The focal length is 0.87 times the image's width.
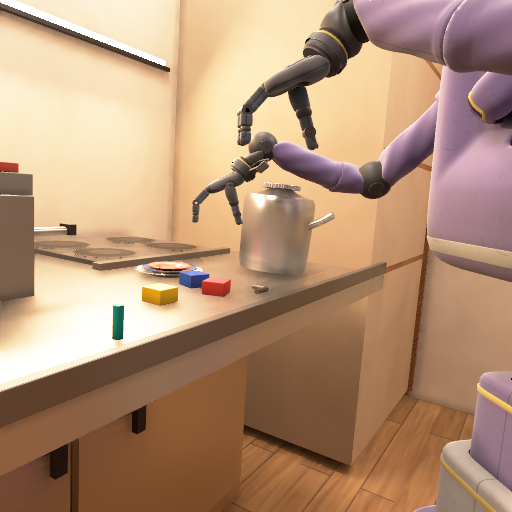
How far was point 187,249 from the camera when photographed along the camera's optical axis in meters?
1.508

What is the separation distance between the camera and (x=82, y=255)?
1.246 m

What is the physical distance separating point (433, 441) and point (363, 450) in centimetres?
38.1

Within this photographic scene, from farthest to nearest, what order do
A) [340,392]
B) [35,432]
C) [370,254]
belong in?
1. [340,392]
2. [370,254]
3. [35,432]

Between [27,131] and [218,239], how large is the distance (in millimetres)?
887

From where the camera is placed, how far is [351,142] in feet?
5.628

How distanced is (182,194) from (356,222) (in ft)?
2.901

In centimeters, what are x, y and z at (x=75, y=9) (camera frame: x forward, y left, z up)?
(165.5, 66.3, 90.5)

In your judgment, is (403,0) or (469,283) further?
(469,283)

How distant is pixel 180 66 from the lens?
212.2 centimetres

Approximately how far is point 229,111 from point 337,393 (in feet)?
4.238

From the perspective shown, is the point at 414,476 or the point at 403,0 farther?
the point at 414,476

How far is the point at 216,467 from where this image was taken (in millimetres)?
1486

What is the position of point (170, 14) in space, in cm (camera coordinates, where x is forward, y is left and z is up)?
(205.2, 38.9, 110.0)

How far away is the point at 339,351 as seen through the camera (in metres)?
1.814

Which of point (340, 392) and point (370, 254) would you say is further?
point (340, 392)

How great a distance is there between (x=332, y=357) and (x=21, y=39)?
63.40 inches

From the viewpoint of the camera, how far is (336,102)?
1.734m

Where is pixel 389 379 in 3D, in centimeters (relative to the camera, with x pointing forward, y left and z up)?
(220.1, -65.2, -60.3)

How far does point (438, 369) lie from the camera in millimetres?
2541

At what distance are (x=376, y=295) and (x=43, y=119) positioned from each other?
4.658ft

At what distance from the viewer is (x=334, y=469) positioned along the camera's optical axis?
1.884m

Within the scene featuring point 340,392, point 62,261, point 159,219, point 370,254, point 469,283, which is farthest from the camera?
point 469,283
